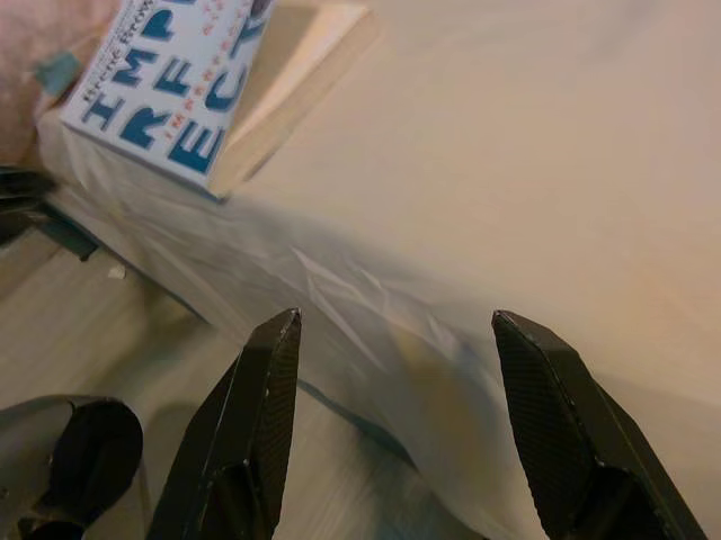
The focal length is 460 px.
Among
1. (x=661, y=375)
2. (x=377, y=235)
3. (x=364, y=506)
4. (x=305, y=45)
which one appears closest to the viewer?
(x=661, y=375)

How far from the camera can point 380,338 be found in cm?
20.0

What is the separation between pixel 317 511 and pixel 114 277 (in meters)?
0.564

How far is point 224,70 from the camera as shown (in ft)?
0.814

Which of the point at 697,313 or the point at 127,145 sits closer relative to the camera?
the point at 697,313

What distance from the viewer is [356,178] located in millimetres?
208

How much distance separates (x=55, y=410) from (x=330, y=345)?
31.1 centimetres

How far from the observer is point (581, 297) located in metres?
0.146

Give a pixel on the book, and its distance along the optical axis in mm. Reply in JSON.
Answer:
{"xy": [185, 83], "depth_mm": 267}

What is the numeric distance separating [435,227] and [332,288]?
5.5cm

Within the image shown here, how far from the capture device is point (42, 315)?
32.23 inches

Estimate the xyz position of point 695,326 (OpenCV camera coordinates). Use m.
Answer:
(0.097, 0.018, 0.132)

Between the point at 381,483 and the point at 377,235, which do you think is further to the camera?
the point at 381,483

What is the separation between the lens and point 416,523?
0.509m

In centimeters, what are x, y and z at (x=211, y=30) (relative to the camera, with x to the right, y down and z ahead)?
(-9.0, -14.1, 27.3)

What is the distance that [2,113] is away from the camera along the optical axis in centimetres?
35.6

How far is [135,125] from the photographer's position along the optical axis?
27.6 centimetres

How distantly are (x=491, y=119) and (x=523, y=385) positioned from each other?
0.144 meters
